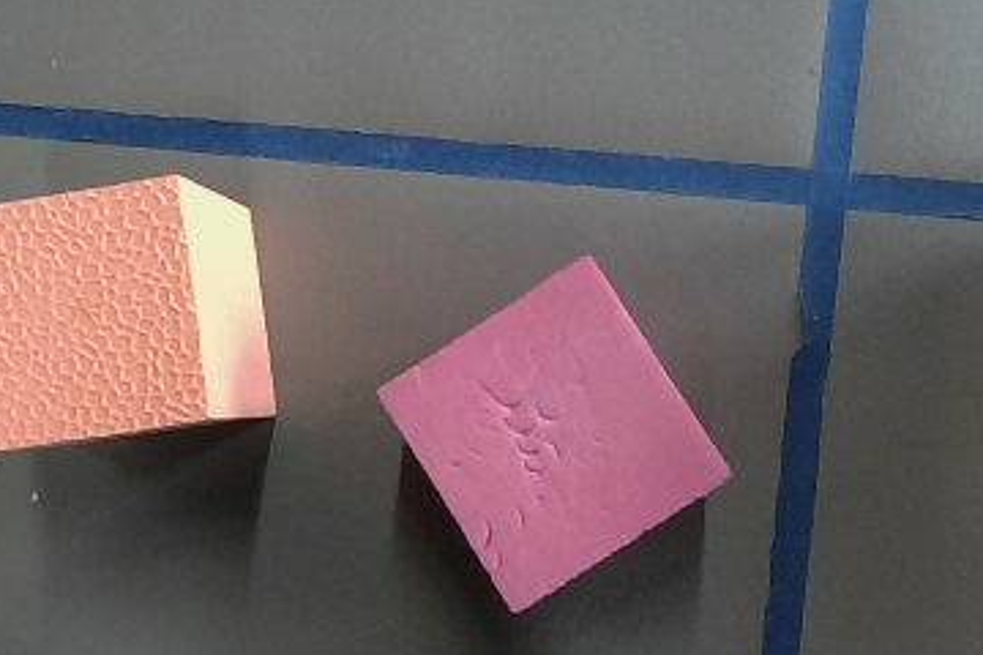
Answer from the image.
**I'm wondering whether the magenta cube at (552, 432) is less wide than 3 cm.
A) Yes
B) No**
B

**What's the camera's distance to the orange cube at (110, 350)?
A) 30.3 cm
B) 14.1 cm
C) 44.5 cm
D) 20.7 cm**
A

**From the magenta cube at (552, 432), how far is the orange cube at (110, 350)?
A) 10.7 cm
B) 21.4 cm**
A

**Where along the depth axis is the magenta cube at (552, 432), counting from the camera?
A) 61.6 cm
B) 29.2 cm
C) 13.8 cm
D) 130.4 cm**
B

